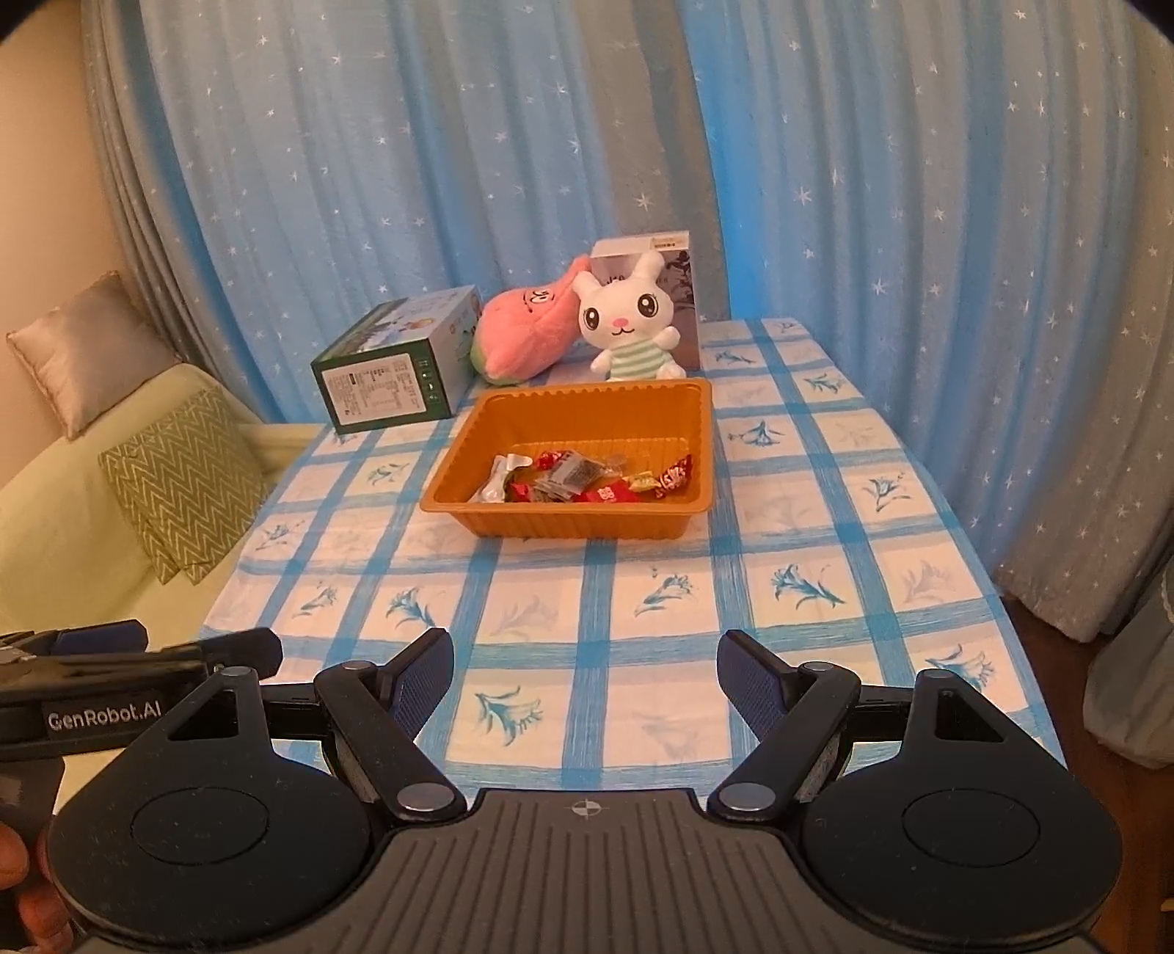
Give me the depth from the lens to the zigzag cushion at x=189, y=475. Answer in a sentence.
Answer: It's roughly 1.124 m from the lens.
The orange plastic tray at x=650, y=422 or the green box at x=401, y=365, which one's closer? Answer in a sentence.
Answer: The orange plastic tray is closer.
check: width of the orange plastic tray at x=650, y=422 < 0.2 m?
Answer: no
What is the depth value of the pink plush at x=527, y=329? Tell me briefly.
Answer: About 0.761 m from the camera.
